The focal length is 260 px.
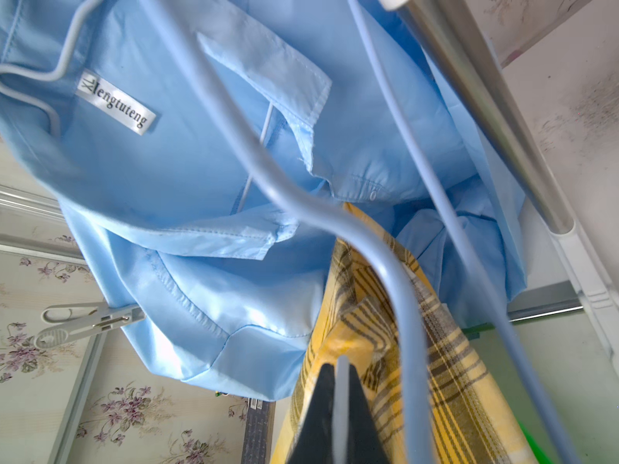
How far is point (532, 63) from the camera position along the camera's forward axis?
1.277 feet

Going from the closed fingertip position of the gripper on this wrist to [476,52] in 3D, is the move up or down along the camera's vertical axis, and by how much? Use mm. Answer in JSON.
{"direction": "up", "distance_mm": 132}

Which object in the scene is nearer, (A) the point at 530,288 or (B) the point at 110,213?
(B) the point at 110,213

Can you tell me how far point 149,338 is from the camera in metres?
0.218

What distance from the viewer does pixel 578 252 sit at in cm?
26.1

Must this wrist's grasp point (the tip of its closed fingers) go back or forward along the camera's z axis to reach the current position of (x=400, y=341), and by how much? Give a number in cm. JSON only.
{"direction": "forward", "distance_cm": 1.9}

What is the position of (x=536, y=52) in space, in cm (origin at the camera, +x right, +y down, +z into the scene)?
(37.4, -27.7, 38.8)

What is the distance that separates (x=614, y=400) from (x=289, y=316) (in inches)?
13.51

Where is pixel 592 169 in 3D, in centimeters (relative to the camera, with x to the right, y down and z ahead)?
(36.2, -7.4, 29.4)

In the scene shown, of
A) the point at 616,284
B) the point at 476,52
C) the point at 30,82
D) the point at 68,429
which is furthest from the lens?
the point at 68,429

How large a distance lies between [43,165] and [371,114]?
229 millimetres

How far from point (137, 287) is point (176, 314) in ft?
0.106

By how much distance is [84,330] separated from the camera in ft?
0.644

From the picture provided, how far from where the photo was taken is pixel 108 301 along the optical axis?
0.201m

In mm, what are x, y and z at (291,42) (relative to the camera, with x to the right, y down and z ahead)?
(-11, -126, 187)

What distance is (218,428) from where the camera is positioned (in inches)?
31.10

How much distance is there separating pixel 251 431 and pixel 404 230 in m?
0.676

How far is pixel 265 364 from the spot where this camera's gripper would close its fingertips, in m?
0.181

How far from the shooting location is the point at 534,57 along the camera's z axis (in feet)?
1.274

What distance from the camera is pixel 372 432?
6.3cm

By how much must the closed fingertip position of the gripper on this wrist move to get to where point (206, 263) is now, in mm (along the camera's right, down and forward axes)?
(-90, -27, 119)

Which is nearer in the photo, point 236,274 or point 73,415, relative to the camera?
point 236,274

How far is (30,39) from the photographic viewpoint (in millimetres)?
144

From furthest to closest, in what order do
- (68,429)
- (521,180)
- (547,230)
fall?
(68,429)
(547,230)
(521,180)

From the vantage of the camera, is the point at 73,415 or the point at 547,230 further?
the point at 73,415

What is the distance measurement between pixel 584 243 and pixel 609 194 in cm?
7.2

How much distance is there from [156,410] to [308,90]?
86.6 centimetres
